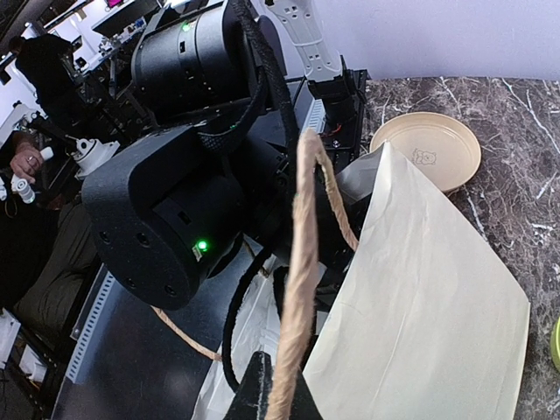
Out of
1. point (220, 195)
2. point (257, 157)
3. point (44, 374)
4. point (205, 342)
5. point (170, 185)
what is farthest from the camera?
point (44, 374)

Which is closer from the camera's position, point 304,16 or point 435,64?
point 304,16

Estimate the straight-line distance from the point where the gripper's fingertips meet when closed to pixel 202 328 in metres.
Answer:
0.384

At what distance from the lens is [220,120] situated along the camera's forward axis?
14.0 centimetres

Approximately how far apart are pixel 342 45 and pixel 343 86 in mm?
265

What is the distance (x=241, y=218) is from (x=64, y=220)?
919 mm

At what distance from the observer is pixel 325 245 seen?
0.572 feet

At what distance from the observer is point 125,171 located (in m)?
0.101

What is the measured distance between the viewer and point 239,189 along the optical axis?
15.0 centimetres

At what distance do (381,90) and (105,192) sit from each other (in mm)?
678

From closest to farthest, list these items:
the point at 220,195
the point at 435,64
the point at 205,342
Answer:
the point at 220,195 → the point at 205,342 → the point at 435,64

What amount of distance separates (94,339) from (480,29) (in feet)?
3.574

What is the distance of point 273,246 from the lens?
0.597 ft

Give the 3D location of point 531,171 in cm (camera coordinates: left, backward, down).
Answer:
(-44.5, -37.8, -6.6)

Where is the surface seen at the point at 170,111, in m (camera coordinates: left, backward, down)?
(0.058, -0.159, -0.057)

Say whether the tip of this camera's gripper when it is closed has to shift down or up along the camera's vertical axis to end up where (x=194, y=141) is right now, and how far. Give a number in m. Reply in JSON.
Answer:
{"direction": "up", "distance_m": 0.083}

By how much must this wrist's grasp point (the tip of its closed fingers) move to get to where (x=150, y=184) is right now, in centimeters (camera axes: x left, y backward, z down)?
(4.6, -1.3, -6.2)

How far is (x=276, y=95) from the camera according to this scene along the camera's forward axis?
145 millimetres

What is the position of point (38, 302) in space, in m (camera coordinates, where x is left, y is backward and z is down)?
(0.649, -0.635, 0.255)

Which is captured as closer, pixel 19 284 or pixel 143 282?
pixel 143 282

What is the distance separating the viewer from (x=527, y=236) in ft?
1.081

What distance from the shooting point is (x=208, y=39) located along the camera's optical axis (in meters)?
0.127

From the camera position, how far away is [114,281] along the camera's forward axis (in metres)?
0.573

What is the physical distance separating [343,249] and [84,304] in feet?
2.095

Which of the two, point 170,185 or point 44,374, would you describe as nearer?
point 170,185

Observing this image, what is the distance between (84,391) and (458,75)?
1108 mm

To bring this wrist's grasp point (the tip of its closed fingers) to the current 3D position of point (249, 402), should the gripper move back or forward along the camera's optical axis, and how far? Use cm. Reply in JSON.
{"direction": "back", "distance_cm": 3.0}
